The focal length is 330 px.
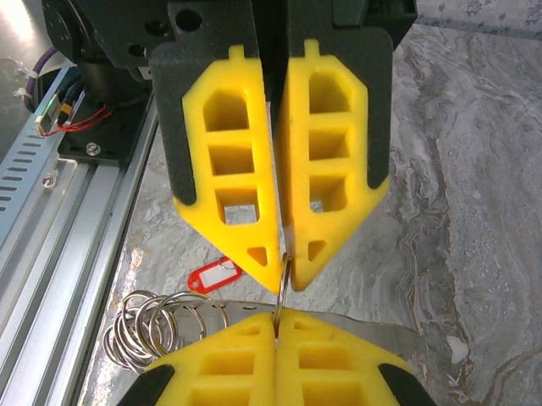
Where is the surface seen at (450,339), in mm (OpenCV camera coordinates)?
(152, 116, 280)

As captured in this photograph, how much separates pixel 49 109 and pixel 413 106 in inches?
17.11

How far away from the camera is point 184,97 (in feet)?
0.252

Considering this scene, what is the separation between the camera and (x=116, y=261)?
0.284 metres

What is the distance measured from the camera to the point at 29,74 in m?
0.383

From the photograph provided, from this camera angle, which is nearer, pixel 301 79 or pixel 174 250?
pixel 301 79

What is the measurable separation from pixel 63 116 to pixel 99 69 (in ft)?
0.246

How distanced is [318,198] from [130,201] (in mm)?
269

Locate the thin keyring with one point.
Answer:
[284, 283]

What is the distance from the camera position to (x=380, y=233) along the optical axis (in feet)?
1.078

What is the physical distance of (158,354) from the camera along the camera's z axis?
0.691ft

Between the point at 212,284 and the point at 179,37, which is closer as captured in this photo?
the point at 179,37

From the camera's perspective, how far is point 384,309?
287mm

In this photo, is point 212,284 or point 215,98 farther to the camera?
point 212,284

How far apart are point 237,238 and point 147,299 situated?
21.5 centimetres

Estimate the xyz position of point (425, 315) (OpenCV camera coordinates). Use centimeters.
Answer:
(13.5, 9.9, 28.8)

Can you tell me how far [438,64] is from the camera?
1.655 feet

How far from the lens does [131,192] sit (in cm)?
32.2
